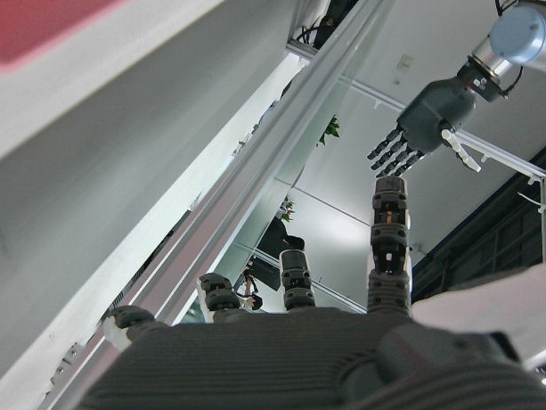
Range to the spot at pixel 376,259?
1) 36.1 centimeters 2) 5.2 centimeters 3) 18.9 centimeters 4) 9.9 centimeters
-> 3) 18.9 centimeters
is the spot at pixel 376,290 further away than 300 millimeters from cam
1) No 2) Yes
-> 1) No
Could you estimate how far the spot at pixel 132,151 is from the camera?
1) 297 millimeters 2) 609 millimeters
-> 2) 609 millimeters
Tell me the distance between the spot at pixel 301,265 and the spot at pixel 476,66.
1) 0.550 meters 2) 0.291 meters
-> 1) 0.550 meters
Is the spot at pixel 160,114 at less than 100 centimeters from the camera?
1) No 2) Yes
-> 2) Yes
